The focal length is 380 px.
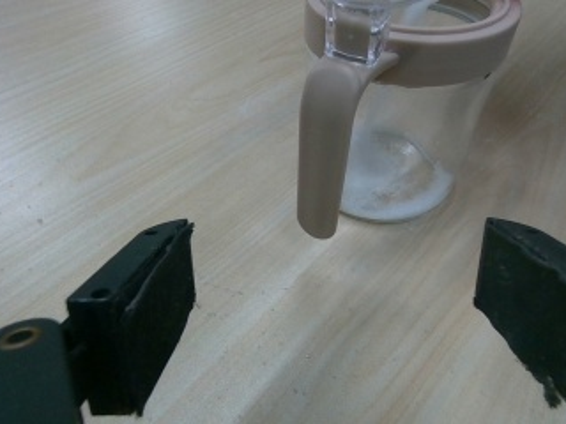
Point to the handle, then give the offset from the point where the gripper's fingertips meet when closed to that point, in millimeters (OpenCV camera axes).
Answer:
(326, 140), offset (-3, -30, 12)

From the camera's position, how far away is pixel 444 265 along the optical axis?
17.3 cm

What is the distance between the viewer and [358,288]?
16.7 cm

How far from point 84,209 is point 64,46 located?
20.0cm

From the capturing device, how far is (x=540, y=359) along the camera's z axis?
0.070m

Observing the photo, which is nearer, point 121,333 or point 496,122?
point 121,333

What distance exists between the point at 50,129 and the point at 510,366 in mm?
279

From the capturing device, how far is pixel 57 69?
29.8cm

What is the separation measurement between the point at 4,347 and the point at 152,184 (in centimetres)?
15.7

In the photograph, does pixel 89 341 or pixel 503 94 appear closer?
pixel 89 341

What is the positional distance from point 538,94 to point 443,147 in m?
0.164

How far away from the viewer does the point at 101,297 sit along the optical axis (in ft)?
0.220

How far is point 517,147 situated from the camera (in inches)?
8.84

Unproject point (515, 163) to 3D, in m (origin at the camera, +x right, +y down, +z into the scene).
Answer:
(0.136, -0.028, 0.215)

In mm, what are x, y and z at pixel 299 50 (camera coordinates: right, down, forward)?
(14, -134, 315)

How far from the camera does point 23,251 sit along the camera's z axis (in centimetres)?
18.5

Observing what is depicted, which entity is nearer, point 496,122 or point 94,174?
point 94,174

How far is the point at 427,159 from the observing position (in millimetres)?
163
